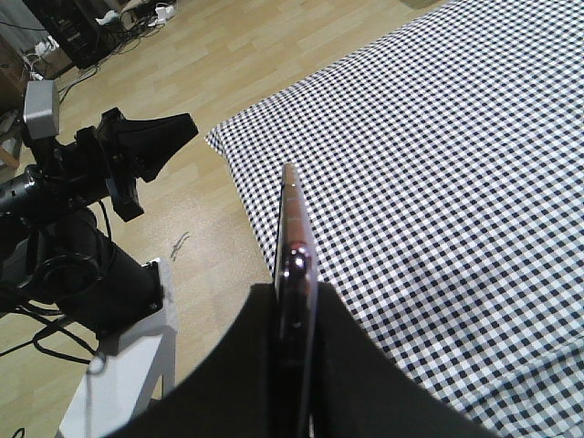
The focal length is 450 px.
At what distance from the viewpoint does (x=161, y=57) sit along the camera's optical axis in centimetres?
290.1

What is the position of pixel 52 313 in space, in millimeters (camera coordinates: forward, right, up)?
(528, -273, -125)

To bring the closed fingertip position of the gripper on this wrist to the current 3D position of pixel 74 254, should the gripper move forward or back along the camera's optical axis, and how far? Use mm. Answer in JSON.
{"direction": "forward", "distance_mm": 351}

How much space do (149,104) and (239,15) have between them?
2.759 feet

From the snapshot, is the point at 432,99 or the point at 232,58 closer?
the point at 432,99

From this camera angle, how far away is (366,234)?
0.86 meters

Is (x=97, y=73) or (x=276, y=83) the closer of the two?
(x=276, y=83)

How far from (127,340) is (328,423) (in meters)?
0.55

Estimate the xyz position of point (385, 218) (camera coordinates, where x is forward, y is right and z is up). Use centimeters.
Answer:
(86.3, 18.6, -2.5)

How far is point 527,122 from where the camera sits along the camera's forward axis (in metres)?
0.89

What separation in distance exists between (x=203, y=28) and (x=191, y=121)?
2.74 m

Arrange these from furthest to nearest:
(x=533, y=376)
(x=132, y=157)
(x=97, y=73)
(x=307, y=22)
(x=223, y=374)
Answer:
(x=97, y=73) → (x=307, y=22) → (x=533, y=376) → (x=132, y=157) → (x=223, y=374)

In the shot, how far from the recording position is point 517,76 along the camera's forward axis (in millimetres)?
974

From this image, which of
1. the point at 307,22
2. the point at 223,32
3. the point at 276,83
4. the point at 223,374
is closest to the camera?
the point at 223,374

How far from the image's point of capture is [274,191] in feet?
3.27

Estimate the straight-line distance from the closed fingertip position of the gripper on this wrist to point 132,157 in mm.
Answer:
376

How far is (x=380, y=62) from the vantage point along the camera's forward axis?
1.18 m

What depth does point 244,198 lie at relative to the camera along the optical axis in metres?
1.05

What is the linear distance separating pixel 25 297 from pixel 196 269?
112.9 centimetres

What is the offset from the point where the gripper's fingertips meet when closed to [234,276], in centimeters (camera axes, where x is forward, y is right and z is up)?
(138.1, -17.8, -20.8)

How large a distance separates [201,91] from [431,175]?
1.80 metres

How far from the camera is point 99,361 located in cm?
56.0

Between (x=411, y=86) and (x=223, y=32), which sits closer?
(x=411, y=86)

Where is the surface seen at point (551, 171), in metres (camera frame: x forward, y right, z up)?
(0.802, 0.465, 0.061)

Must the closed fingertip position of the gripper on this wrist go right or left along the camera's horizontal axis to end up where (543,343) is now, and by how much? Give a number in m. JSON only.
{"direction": "right", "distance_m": 0.355}

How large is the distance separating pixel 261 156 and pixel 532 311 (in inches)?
26.54

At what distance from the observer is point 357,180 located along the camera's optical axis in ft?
3.10
